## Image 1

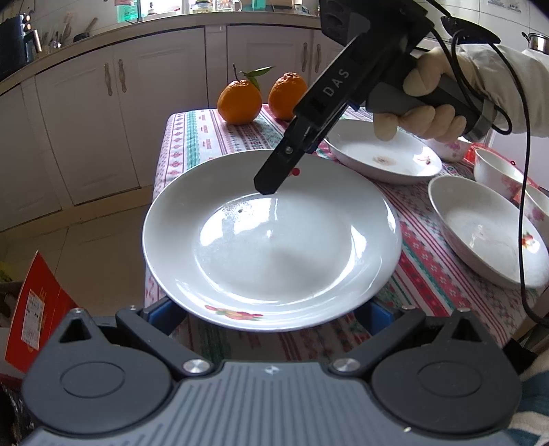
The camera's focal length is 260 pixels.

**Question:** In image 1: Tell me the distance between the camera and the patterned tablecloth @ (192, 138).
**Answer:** The camera is 36.5 cm from the patterned tablecloth @ (192, 138).

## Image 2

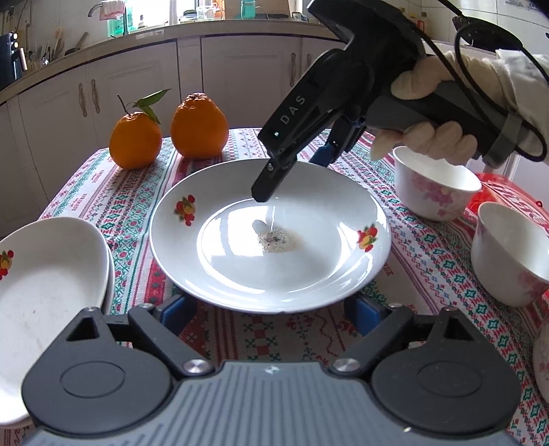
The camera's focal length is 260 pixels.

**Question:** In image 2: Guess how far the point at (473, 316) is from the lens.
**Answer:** Approximately 14.4 cm.

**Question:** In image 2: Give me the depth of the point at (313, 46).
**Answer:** Somewhere near 79.5 cm.

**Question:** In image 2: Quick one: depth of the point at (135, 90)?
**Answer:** Its depth is about 73.9 cm.

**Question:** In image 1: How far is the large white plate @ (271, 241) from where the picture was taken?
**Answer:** It's about 19.1 cm away.

